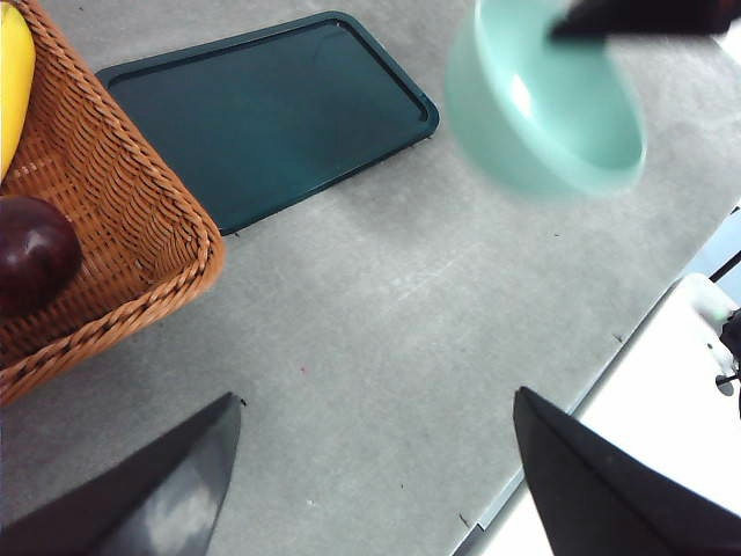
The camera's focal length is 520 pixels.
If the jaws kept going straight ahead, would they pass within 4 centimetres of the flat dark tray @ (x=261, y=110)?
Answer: No.
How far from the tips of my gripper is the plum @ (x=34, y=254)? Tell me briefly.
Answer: It's 22.7 centimetres.
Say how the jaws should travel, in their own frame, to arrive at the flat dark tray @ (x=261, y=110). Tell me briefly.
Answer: Move 9.9 centimetres left, 4.9 centimetres up and 35.3 centimetres forward.
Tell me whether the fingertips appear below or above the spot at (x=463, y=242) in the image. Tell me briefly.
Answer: The fingertips appear below the spot at (x=463, y=242) in the image.
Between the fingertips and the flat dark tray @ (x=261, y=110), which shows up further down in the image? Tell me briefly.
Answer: In the image, the fingertips appear further down.
